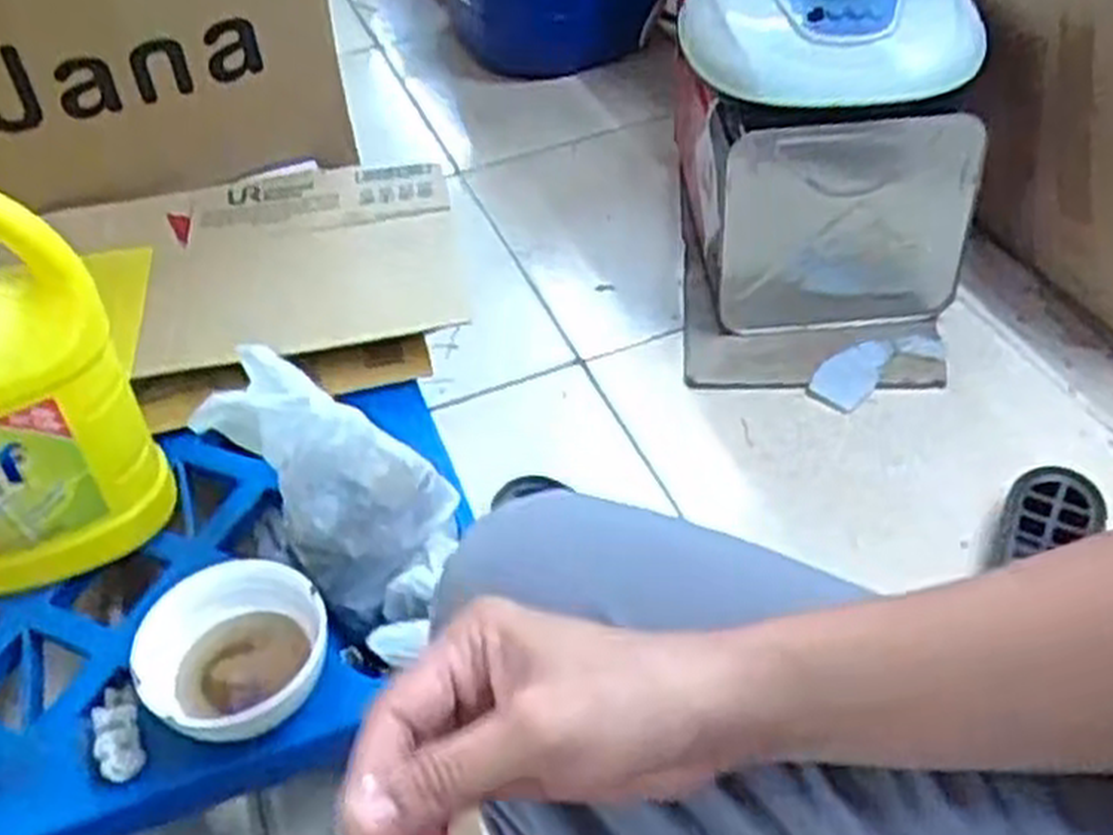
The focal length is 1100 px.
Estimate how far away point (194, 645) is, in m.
0.648
